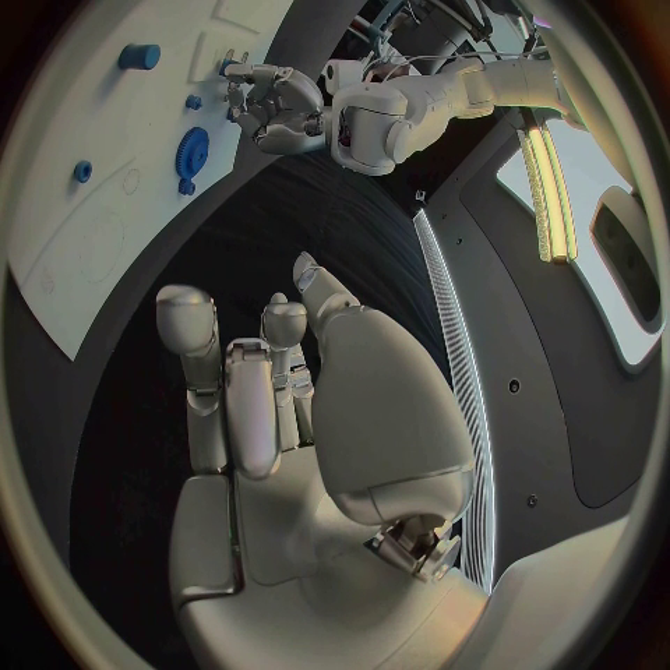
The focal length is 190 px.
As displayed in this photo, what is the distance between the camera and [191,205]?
0.25m

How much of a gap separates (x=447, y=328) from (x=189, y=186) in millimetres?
1823

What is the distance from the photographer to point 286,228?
0.95 m

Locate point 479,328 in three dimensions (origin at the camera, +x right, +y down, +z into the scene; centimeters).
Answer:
(120.9, -3.7, 123.5)

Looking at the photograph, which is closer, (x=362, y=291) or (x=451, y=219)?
(x=362, y=291)

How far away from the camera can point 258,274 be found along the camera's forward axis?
742mm

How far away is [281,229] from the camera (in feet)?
3.02

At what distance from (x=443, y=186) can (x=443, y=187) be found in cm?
2.4

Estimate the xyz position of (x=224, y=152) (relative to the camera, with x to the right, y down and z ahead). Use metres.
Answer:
(-0.193, -0.266, 0.250)

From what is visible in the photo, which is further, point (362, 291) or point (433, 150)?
point (433, 150)

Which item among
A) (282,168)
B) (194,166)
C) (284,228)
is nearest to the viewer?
(194,166)

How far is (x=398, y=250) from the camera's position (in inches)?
67.03

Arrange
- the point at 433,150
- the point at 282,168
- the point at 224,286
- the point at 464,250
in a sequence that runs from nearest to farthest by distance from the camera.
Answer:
the point at 224,286 < the point at 282,168 < the point at 464,250 < the point at 433,150

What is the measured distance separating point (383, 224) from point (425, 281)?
0.65 metres

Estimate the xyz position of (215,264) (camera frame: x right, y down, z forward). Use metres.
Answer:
(-0.449, -0.221, 0.642)

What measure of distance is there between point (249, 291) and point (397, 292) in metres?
1.04

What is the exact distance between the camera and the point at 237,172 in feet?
1.17

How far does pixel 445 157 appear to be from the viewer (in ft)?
6.75

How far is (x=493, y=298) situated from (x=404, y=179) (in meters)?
2.22

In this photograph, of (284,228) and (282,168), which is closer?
(284,228)

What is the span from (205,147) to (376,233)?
1.59m

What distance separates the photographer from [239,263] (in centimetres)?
70.7

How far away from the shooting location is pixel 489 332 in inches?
44.96
